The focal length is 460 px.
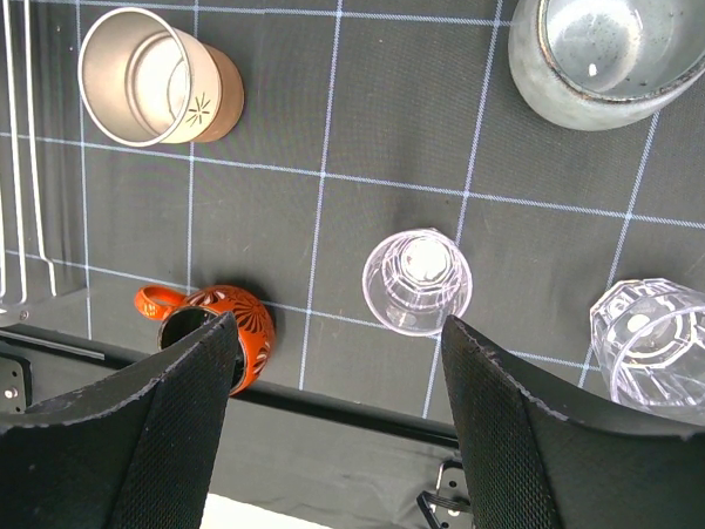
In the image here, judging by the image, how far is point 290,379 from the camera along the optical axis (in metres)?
0.387

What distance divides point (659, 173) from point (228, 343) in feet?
0.946

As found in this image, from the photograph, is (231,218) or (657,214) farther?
(231,218)

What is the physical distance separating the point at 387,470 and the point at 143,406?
34.2 centimetres

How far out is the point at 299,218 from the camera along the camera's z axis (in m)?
0.353

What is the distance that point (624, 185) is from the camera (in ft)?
0.967

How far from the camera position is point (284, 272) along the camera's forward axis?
0.366m

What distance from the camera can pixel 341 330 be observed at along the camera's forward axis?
365 millimetres

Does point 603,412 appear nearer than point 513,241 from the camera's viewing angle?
Yes

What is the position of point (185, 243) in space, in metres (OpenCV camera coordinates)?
(-0.139, -0.018, 0.381)

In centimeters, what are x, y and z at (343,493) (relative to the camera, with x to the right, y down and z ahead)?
(-0.8, 19.8, 39.5)

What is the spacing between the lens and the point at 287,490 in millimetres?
408

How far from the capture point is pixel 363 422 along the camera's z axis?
382 millimetres

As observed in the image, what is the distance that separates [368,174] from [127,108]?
0.173 m

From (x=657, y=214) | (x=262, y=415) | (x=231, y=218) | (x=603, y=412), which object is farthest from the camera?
(x=262, y=415)

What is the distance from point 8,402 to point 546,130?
555 mm

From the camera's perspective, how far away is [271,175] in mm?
350

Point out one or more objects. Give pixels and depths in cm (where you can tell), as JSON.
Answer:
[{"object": "orange mug", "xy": [253, 324], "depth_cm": 33.4}, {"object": "grey cup", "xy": [609, 52], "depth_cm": 27.8}, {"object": "clear cup", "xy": [417, 283]}]
